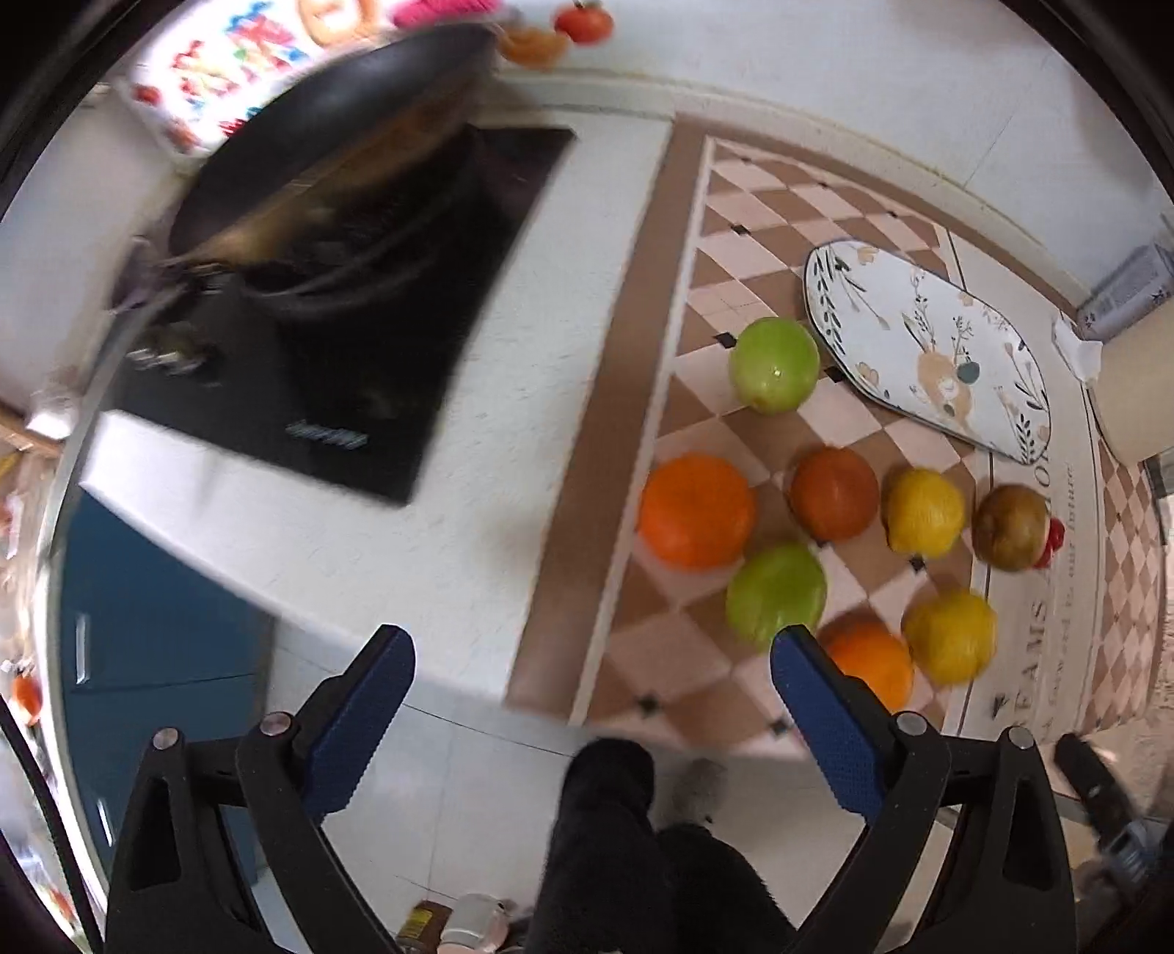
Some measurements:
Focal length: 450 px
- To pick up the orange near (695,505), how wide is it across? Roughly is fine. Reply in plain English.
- The orange near (695,505) has a width of 0.05 metres.
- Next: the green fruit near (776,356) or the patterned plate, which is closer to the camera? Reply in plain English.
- Of the green fruit near (776,356) and the patterned plate, nearest the camera position is the green fruit.
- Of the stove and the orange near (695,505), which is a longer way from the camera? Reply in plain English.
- When the stove and the orange near (695,505) are compared by camera distance, the farther is the stove.
